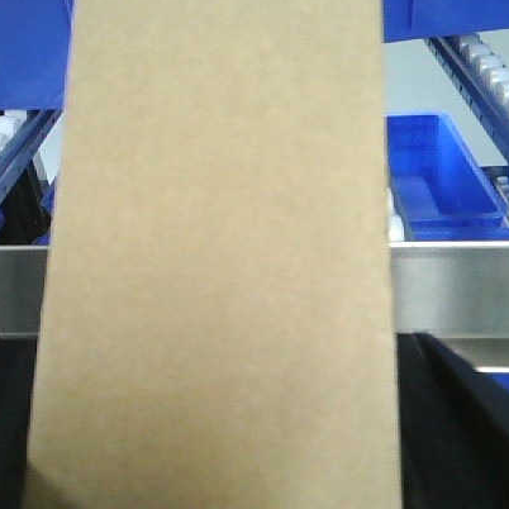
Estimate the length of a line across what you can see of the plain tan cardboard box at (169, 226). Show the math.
True size: about 4.6 cm
Opposite edges: (53, 226), (386, 226)
Apparent size = 386 - 53 = 333 px
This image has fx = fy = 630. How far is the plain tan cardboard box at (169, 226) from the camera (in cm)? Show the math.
Depth = focal length * true size / apparent size = 630 * 4.6 / 333 = 8.7 cm
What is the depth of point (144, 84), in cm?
9.4
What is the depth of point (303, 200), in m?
0.087
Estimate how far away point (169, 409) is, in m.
0.082
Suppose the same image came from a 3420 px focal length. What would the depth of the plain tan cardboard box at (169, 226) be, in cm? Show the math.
Depth = focal length * true size / apparent size = 3420 * 4.6 / 333 = 47.2 cm
